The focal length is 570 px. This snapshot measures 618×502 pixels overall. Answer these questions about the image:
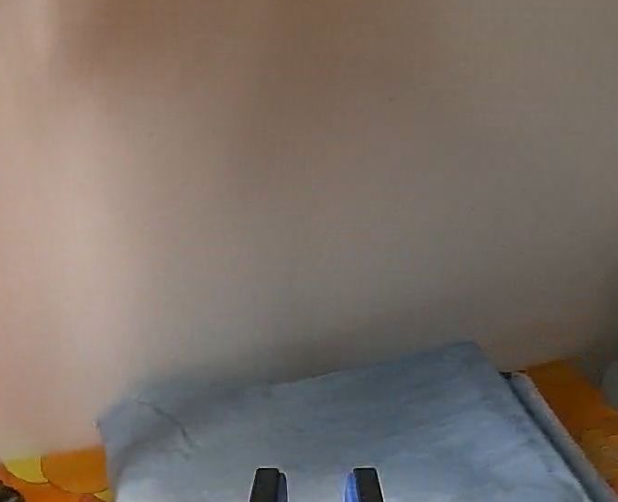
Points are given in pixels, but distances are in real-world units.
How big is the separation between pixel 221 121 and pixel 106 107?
0.06m

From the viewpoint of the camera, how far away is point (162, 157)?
263 mm

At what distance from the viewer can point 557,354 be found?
449 millimetres

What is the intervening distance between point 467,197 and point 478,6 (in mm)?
120

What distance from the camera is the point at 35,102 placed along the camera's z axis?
22.7 cm

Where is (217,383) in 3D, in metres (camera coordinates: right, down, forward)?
(-0.055, 0.078, 0.326)

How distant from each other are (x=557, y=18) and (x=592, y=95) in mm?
67

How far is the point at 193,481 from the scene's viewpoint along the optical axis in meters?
0.26

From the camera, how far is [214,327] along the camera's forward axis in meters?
0.31

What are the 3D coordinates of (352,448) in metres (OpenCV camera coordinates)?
(0.022, 0.100, 0.274)

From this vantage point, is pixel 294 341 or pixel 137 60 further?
pixel 294 341

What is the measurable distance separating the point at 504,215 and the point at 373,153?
0.12 meters

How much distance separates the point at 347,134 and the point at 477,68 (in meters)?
0.09

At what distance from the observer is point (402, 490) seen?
24.8cm

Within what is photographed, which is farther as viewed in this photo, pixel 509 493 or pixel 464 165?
pixel 464 165

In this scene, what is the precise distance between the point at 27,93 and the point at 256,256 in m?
0.15

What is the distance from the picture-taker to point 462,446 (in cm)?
27.2

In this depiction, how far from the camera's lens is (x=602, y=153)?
0.38 meters

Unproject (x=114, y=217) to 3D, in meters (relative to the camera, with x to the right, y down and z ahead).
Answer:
(-0.095, -0.018, 0.265)

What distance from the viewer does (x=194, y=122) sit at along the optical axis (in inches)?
10.37

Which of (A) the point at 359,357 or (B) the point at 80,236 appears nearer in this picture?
(B) the point at 80,236
